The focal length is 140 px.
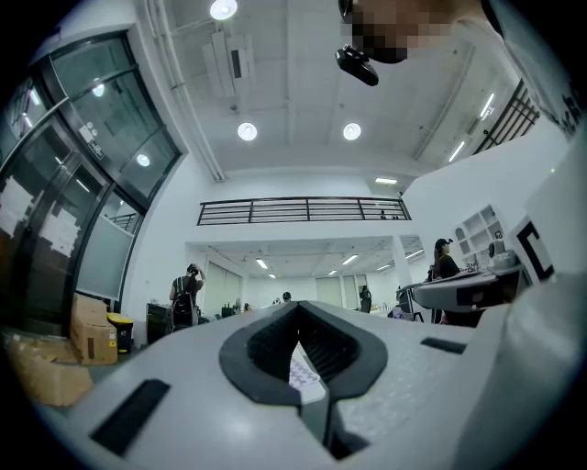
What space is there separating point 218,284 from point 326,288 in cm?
525.6

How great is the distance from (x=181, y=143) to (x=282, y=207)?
3465mm

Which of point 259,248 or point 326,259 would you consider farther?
point 326,259

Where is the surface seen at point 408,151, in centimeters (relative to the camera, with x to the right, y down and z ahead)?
(485.0, -350.3, 441.9)

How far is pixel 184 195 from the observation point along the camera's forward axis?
3119 mm

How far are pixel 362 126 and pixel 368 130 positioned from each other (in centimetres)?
30.3

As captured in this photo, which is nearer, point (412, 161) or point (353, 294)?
point (412, 161)

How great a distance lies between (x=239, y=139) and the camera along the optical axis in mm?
4087

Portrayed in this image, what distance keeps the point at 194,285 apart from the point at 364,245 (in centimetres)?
454.8

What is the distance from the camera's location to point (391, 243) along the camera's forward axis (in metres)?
3.445

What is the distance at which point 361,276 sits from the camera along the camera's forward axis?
7088 mm

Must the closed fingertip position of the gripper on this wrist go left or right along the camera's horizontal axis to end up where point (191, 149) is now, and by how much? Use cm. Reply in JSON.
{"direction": "left", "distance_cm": 301.4}

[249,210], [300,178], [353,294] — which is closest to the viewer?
[249,210]

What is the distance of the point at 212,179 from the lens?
4403 mm

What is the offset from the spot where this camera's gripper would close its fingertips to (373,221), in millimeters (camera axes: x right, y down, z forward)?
(2113, -356, 3331)

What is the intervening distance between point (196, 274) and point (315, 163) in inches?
181.19

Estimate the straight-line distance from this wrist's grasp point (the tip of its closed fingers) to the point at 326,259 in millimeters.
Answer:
5262

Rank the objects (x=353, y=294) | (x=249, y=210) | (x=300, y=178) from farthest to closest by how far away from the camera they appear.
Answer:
(x=353, y=294), (x=300, y=178), (x=249, y=210)

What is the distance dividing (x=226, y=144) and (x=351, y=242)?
5.404m

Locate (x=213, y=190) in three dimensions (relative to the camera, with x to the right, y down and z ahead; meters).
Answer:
(-2.807, -1.461, 4.264)

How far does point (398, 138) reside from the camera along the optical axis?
4045mm

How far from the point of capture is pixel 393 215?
3787mm

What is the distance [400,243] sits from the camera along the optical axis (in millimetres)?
3198

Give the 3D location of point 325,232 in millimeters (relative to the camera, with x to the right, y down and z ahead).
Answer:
(728, -5, 3298)

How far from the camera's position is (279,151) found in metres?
4.750

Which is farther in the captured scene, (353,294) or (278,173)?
(353,294)

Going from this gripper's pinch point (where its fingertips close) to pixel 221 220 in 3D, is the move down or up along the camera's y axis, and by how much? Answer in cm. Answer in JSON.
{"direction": "up", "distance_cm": 40.1}
